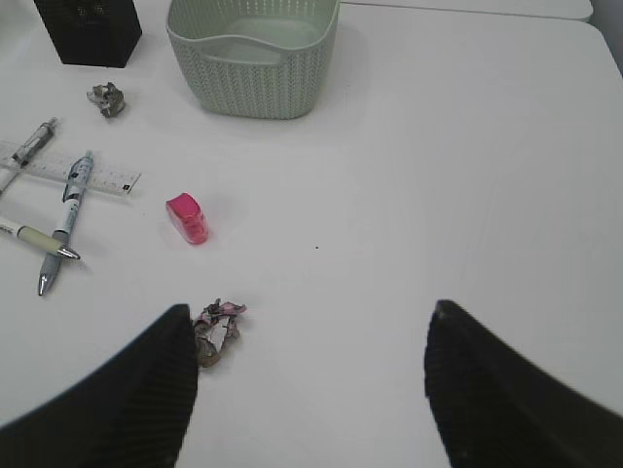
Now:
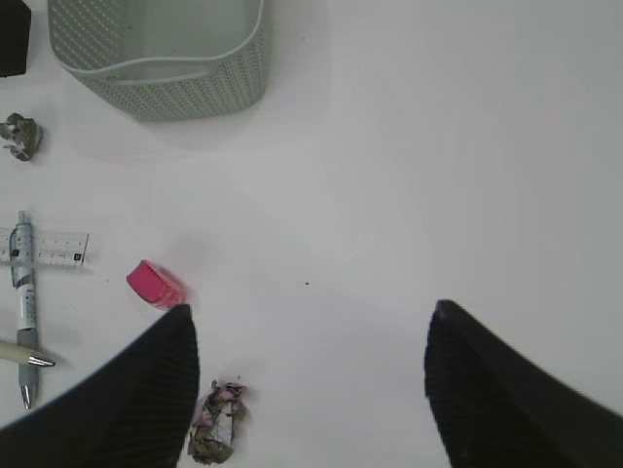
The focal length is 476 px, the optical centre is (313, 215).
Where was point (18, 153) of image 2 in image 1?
[103, 108]
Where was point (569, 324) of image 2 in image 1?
[549, 320]
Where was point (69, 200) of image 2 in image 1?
[131, 152]
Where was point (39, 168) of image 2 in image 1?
[115, 128]
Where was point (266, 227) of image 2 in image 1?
[290, 200]
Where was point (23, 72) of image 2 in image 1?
[123, 67]
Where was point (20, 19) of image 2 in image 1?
[135, 31]
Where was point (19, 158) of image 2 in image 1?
[103, 113]
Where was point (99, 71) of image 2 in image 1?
[199, 40]
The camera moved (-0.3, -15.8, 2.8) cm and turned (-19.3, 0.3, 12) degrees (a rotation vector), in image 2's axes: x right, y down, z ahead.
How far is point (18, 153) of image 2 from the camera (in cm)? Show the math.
Same point in image 1: (103, 108)
Lens distortion: small
Without the rotation = (103, 108) rotated by (19.3, -0.3, -12) degrees = (34, -25)
Shift in y = -25 - 153 = -178 px
Pixels from centre = -25 - 215 = -240 px
Depth = (focal length * move down - pixels from centre * move ahead) / shift = (476 * (-15.8) - (-240) * 2.8) / (-178) = (-7520.8 - (-672)) / (-178) = -6848.8 / (-178) = 38.5 cm
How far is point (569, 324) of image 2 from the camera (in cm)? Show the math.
Same point in image 1: (549, 320)
Lens distortion: small
Without the rotation = (549, 320) rotated by (19.3, -0.3, -12) degrees = (546, 108)
Shift in y = 108 - 324 = -216 px
Pixels from centre = 108 - 215 = -107 px
Depth = (focal length * move down - pixels from centre * move ahead) / shift = (476 * (-15.8) - (-107) * 2.8) / (-216) = (-7520.8 - (-299.6)) / (-216) = -7221.2 / (-216) = 33.4 cm
